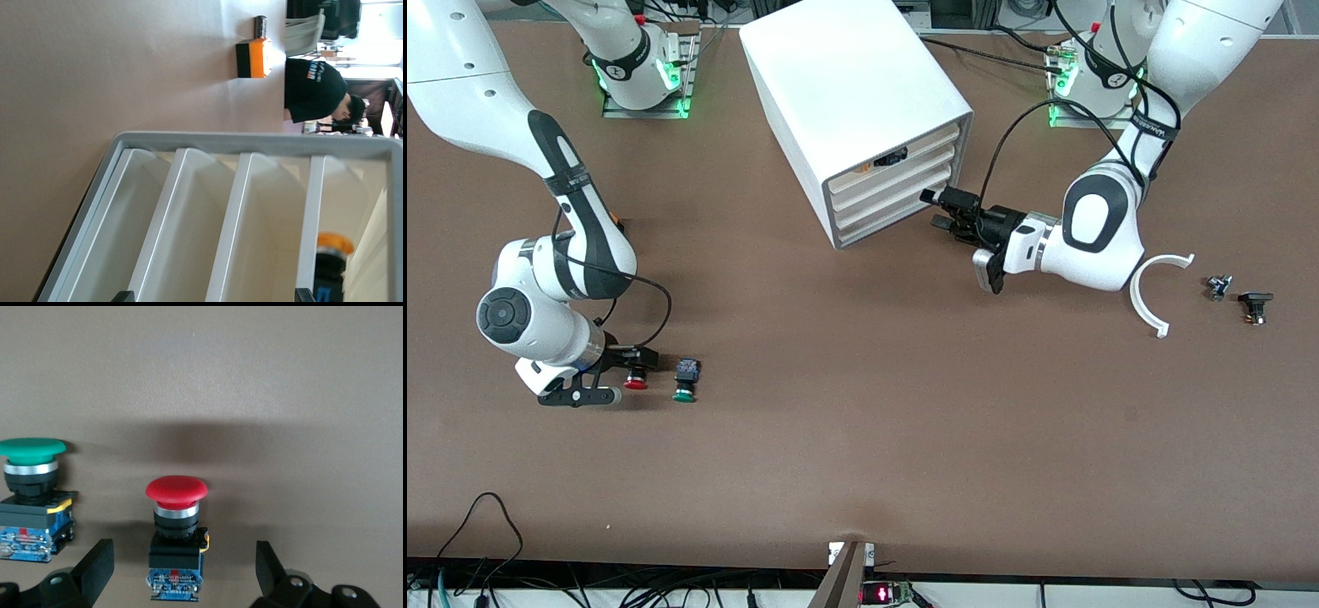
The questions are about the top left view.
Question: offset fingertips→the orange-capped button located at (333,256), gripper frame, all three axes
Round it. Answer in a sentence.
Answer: Shift 0.09 m to the right, 0.00 m up and 0.07 m forward.

